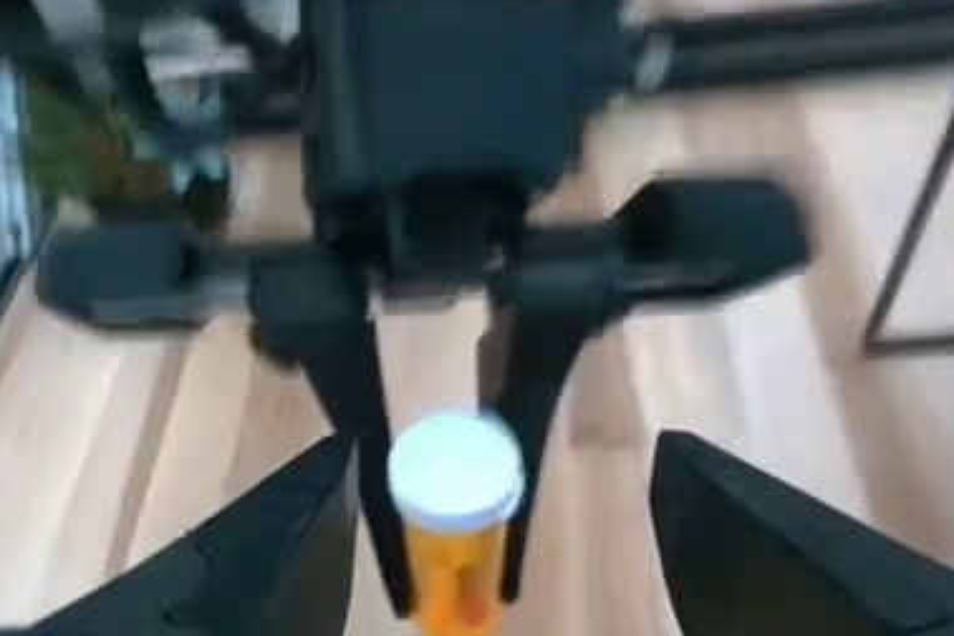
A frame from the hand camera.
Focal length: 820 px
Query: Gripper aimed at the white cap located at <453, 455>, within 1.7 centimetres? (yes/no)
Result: No
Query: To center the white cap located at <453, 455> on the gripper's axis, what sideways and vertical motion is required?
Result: 0.7 centimetres left; 2.7 centimetres down
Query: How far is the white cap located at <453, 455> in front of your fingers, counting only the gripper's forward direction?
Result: 5.1 centimetres
